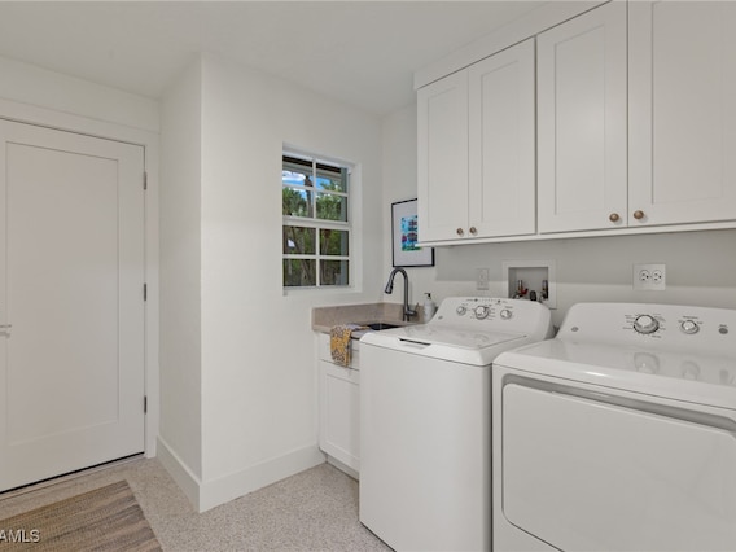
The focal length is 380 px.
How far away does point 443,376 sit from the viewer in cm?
148

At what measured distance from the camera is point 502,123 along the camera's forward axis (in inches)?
72.6

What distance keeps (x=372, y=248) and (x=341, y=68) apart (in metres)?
1.21

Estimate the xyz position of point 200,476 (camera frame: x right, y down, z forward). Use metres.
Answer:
(-0.90, 1.07, 2.04)

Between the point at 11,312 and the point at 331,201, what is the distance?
2.02m

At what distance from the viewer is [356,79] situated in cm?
236

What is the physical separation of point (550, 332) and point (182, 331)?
2030 millimetres

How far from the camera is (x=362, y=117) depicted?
281 cm

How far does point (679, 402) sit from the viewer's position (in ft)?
3.34

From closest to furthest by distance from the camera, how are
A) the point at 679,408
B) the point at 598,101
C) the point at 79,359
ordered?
the point at 679,408, the point at 598,101, the point at 79,359

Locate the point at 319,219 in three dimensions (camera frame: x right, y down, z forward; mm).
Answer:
(-341, -396, 2685)

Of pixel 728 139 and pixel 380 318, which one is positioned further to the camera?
pixel 380 318

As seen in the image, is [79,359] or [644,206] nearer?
[644,206]

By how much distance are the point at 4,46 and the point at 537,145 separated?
2753 millimetres

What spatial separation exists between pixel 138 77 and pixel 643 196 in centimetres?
274

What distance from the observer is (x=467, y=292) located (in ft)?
7.86

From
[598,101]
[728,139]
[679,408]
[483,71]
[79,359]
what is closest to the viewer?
[679,408]

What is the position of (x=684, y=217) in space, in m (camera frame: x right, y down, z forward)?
(1.11, -0.21, 1.35)

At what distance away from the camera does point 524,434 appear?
1.32m

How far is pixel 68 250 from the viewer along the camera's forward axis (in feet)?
7.73

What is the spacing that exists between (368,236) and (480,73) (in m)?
1.31

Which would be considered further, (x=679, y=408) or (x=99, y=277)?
(x=99, y=277)

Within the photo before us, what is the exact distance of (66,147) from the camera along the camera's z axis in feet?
7.67
